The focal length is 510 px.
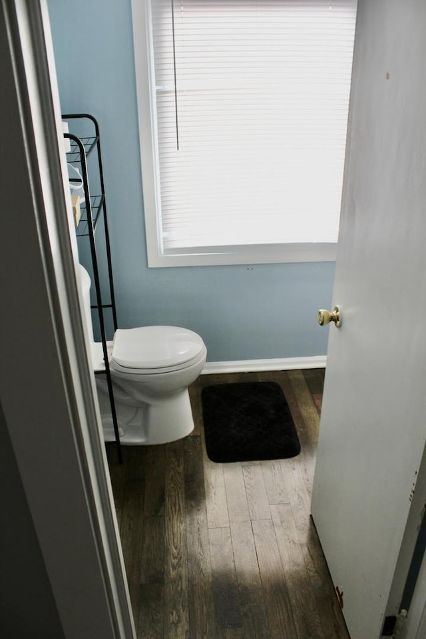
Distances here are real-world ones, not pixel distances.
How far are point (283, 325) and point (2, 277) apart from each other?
220 centimetres

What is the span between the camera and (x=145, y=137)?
2.31 m

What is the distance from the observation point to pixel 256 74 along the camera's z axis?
2316 millimetres

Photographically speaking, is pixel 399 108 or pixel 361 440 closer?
pixel 399 108

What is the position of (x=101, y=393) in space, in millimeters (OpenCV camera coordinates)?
(-512, 341, 2324)

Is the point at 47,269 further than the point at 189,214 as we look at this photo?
No

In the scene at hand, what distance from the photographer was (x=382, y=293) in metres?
1.15

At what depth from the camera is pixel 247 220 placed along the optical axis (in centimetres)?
260

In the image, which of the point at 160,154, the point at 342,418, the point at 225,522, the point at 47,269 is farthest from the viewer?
the point at 160,154

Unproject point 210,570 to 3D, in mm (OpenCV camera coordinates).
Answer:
(-10, 859, 1735)

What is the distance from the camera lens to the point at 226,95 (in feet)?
7.68

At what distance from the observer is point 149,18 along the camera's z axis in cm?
215

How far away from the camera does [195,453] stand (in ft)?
7.43

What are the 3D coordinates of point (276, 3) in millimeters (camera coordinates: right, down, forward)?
(276, -1373, 2201)

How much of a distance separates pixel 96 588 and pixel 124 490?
3.68 feet

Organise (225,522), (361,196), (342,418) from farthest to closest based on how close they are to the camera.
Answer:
(225,522), (342,418), (361,196)

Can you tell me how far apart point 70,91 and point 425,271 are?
1869mm

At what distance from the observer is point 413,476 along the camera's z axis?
1.07m

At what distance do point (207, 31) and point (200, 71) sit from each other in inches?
6.3

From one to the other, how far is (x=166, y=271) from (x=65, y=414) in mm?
1833

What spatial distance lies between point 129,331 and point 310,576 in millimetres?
1257

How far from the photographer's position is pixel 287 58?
2.30 meters

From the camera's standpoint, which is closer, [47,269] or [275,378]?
[47,269]
